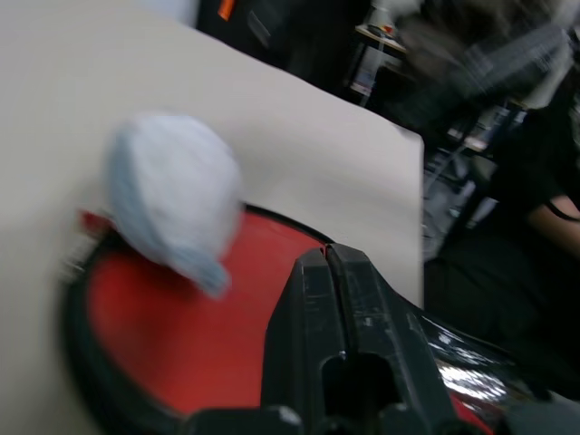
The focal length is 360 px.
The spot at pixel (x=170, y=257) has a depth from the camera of 7 inches.
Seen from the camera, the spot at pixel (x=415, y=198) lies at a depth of 16 inches.
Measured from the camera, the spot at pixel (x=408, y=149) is 24 inches away.
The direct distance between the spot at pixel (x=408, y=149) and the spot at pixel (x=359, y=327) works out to 24 inches.
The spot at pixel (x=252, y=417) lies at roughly 2 inches from the camera.
